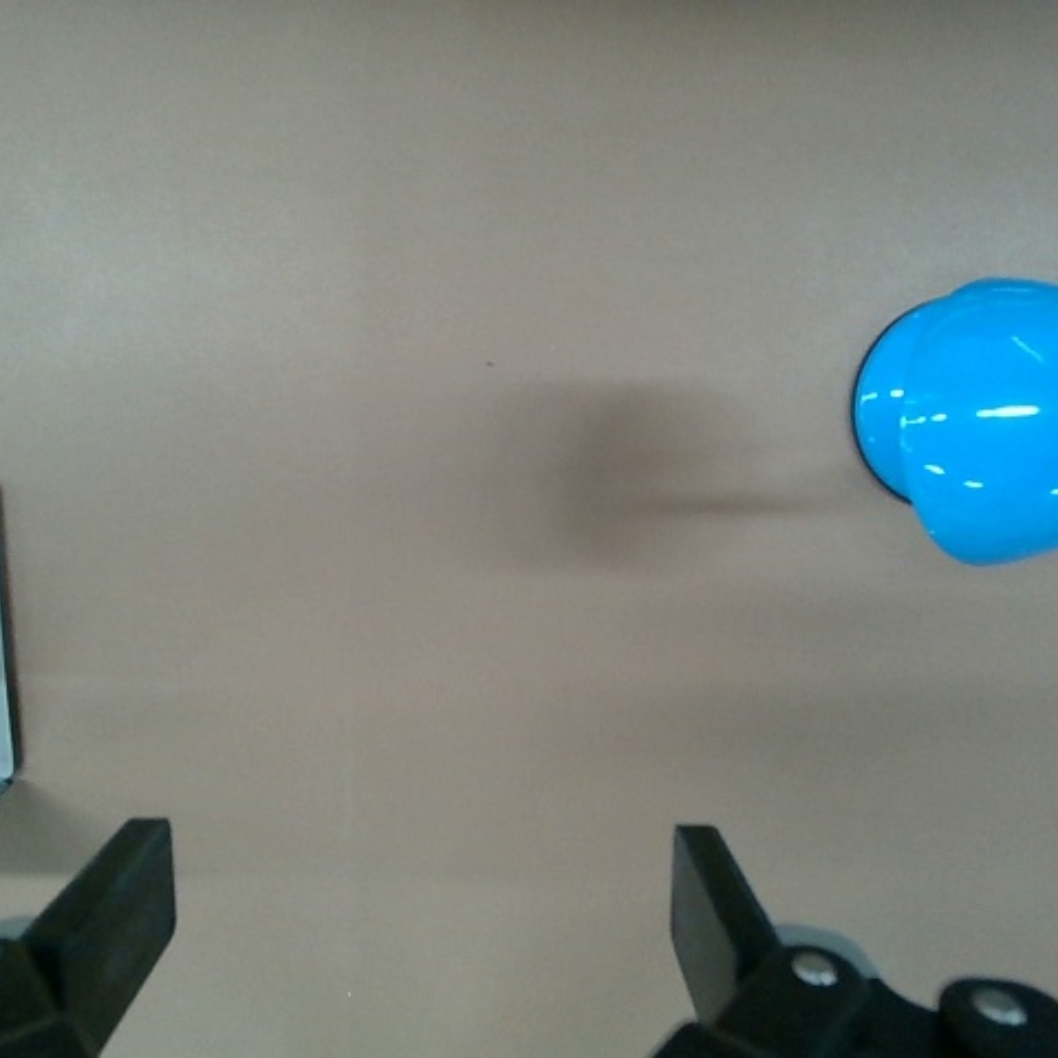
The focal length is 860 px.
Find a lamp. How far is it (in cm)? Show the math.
Location: (1010, 419)
Endpoints: (1019, 281), (1019, 558)
Apparent size = 558 - 281 = 277 px
Real size ≈ 10.8 cm
Depth = focal length · real size / apparent size = 860 · 10.8 / 277 = 33.5 cm
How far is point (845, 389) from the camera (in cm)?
56.1
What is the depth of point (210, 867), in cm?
60.7
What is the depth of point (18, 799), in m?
0.598
